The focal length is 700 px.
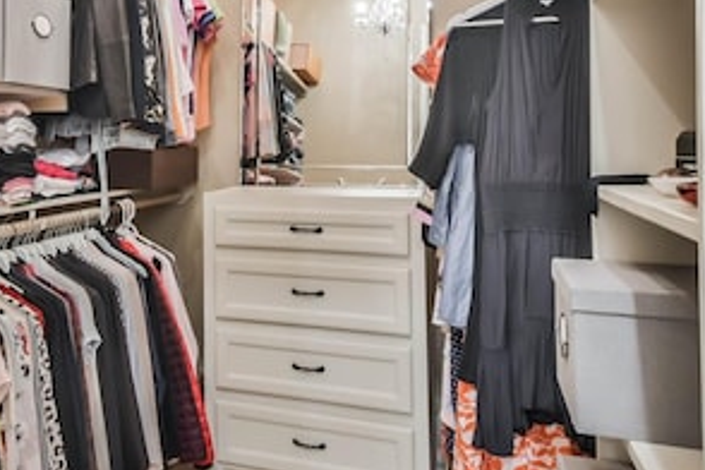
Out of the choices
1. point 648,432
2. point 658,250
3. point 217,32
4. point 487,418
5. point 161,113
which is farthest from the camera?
point 217,32

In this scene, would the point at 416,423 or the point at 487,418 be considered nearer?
the point at 487,418

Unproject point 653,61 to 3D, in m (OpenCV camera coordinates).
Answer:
(0.51, -0.31, 1.34)

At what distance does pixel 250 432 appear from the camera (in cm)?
249

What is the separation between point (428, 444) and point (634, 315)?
1.48 meters

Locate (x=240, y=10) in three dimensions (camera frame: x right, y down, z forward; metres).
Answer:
(-0.47, -0.95, 2.83)

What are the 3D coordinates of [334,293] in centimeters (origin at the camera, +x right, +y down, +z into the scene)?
(-8, 19, 238)

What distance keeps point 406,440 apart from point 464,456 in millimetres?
382

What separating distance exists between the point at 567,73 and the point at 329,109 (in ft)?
4.34

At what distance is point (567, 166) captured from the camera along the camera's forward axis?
5.74 ft

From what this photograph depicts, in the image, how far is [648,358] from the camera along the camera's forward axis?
1.03 metres

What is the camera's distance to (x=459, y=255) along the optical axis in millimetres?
1954

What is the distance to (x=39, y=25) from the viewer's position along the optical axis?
1717 mm

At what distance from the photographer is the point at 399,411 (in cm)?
237

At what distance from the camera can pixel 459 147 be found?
1974mm

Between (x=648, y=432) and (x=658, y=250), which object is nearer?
(x=648, y=432)

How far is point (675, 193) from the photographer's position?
1.00m

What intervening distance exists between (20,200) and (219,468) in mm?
1264

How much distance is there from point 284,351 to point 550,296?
0.99m

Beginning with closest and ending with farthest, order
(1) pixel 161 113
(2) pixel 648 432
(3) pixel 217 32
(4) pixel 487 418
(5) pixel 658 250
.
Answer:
(2) pixel 648 432 → (5) pixel 658 250 → (4) pixel 487 418 → (1) pixel 161 113 → (3) pixel 217 32

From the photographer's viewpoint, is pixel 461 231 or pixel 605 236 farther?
pixel 461 231

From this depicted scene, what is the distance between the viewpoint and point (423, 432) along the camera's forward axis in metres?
2.38

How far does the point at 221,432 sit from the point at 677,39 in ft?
6.12
